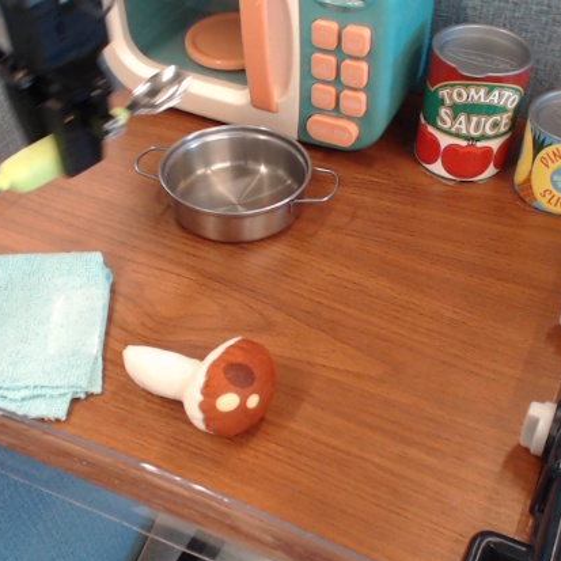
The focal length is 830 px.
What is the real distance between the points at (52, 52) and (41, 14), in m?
0.02
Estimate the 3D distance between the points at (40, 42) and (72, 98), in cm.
3.1
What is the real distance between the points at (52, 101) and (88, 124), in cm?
3.1
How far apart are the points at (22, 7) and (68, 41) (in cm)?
3.1
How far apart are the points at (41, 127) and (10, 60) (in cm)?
4.0
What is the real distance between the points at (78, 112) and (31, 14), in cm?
5.4
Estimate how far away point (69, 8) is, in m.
0.42
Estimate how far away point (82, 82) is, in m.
0.42
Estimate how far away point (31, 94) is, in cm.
46.1
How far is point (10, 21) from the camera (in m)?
0.42
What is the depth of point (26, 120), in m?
0.47
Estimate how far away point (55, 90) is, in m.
0.45
